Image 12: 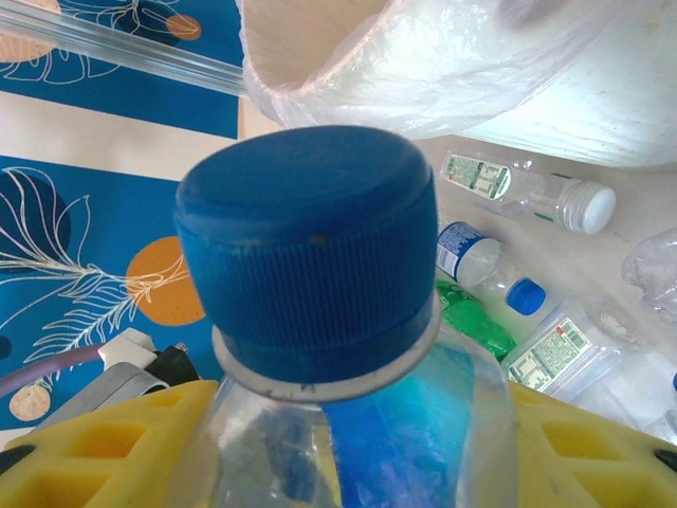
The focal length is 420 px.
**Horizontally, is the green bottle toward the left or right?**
right

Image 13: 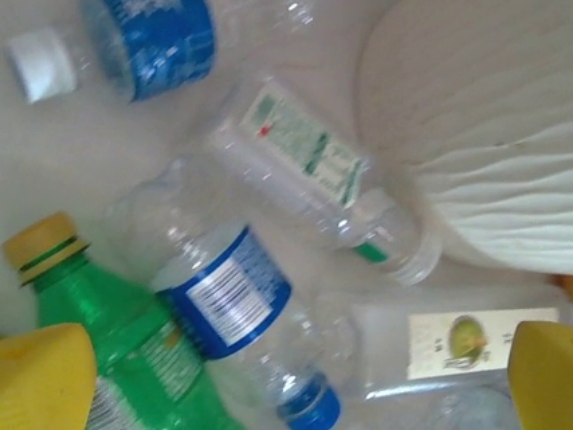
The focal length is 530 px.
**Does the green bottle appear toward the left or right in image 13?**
left

